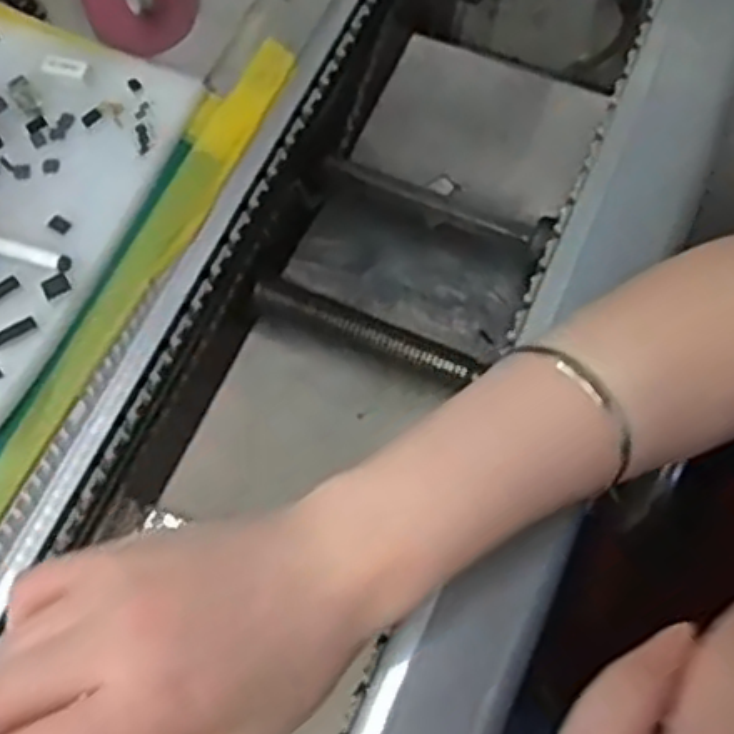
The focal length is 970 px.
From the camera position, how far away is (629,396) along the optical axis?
0.33m

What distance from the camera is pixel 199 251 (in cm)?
41.9

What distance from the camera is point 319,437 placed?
510 mm

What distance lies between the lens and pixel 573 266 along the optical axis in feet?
1.39

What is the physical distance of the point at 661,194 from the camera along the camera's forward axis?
0.44 metres

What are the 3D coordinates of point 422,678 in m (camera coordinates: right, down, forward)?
(0.020, 0.113, 0.360)

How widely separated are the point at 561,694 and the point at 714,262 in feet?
1.76

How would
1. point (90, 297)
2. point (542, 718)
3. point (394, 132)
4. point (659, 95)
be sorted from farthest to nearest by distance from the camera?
1. point (542, 718)
2. point (394, 132)
3. point (659, 95)
4. point (90, 297)

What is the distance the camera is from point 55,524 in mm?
383

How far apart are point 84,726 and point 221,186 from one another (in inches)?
9.95

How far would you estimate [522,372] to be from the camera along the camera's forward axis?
0.33m

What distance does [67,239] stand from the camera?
0.41 metres

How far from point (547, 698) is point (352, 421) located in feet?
1.27

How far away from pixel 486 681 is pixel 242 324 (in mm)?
238

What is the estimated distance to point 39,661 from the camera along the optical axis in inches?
10.17

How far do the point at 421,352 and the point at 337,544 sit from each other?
19.9 centimetres

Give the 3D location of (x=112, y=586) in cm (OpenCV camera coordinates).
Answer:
(-7.3, 6.3, 27.6)

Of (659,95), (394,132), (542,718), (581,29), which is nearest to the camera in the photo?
(659,95)

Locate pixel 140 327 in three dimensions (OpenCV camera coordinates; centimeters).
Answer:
(-9.5, -1.7, 39.9)

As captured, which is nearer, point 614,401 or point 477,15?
point 614,401

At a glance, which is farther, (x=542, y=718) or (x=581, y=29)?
(x=542, y=718)

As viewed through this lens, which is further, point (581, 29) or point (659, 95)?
point (581, 29)

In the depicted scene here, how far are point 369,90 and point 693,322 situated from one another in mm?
280
